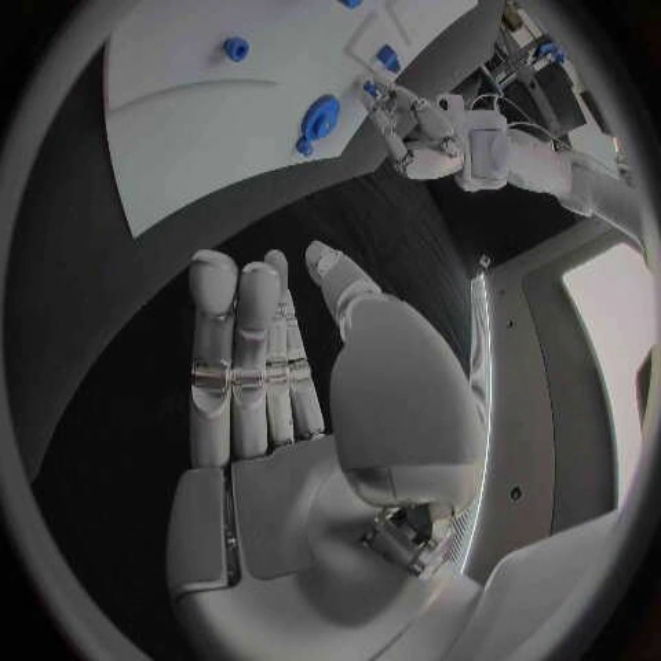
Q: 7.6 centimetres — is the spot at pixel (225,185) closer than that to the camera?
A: No.
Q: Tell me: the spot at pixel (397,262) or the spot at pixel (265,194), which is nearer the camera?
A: Going with the spot at pixel (265,194).
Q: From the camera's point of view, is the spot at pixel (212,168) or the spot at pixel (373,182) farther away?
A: My answer is the spot at pixel (373,182).
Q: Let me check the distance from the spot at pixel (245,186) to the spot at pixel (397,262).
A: That's roughly 115.5 centimetres.
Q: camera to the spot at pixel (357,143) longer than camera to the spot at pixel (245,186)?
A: Yes.
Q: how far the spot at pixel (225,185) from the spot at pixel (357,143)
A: ~36.4 centimetres
